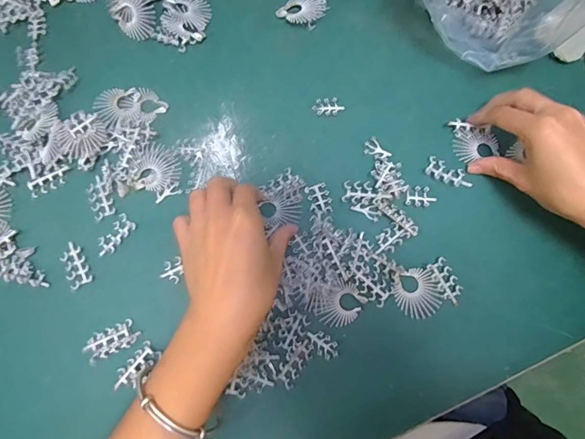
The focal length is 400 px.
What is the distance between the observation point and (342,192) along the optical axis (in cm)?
35.7

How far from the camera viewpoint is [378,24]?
406 millimetres

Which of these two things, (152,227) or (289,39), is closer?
(152,227)

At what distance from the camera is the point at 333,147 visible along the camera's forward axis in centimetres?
37.0

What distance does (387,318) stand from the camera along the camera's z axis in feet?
1.099

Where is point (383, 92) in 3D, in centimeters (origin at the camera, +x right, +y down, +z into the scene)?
(8.7, -12.1, 38.4)

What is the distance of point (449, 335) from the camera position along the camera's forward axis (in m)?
0.333

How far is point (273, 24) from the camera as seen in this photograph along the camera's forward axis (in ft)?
1.307

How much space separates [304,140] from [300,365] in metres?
0.198

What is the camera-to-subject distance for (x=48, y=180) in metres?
0.357

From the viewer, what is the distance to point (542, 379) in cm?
103.3

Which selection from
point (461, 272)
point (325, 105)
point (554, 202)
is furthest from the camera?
point (325, 105)

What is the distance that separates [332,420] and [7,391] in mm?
259

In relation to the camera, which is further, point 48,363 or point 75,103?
point 75,103

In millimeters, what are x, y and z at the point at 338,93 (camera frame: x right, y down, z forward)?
(44, -120, 382)

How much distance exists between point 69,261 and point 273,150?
200 mm

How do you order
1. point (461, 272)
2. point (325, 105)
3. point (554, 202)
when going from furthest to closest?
point (325, 105), point (461, 272), point (554, 202)

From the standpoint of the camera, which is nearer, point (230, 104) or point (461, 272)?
point (461, 272)

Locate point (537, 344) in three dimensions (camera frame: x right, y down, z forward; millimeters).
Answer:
(202, 103, 330)

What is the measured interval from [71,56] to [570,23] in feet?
1.593

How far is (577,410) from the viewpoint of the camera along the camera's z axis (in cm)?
101.6

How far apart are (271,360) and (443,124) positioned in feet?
0.865

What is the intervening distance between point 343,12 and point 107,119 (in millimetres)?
253
